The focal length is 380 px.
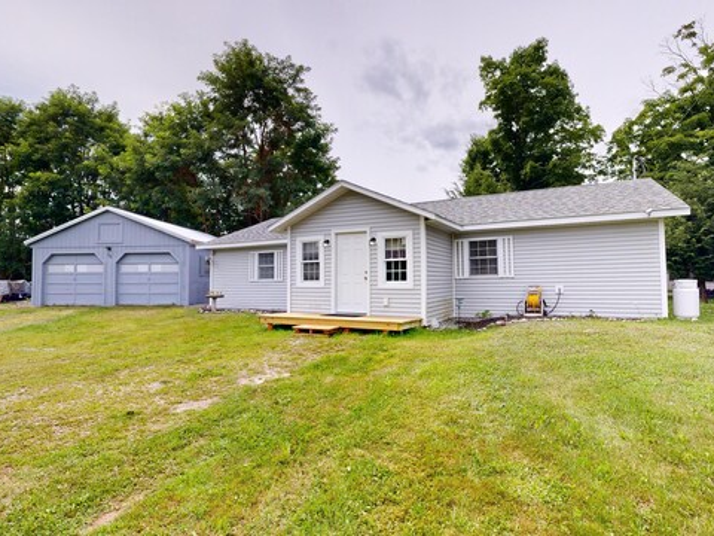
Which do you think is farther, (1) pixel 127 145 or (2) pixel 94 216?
(1) pixel 127 145

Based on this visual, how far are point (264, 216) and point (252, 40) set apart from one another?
11158mm

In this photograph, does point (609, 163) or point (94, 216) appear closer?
point (94, 216)

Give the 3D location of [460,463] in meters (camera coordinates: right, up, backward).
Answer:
(0.77, -1.46, -2.84)

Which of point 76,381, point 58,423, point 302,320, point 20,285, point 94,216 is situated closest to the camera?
point 58,423

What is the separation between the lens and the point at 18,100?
2674 cm

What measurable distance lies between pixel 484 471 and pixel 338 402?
6.03 feet

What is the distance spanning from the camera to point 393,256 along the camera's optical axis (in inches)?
350

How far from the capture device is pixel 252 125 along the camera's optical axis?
2435 centimetres

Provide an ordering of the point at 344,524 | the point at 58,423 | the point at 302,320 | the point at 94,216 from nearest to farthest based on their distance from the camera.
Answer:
1. the point at 344,524
2. the point at 58,423
3. the point at 302,320
4. the point at 94,216

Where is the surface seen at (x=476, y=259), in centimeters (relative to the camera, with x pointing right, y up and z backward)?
(323, 22, -1025)

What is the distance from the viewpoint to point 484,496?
249 cm

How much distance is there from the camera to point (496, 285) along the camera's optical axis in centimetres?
999

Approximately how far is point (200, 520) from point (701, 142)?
25.4 metres

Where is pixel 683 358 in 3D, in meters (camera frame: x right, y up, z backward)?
(4.39, -1.21, -5.07)

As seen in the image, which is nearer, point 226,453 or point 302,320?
point 226,453

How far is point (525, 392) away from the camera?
401cm

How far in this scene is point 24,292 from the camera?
20.4m

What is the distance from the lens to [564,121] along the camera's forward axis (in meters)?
22.8

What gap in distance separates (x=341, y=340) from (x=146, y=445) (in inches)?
178

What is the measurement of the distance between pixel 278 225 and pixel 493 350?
244 inches

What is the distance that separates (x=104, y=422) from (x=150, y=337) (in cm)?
522

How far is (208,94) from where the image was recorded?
24.5 metres
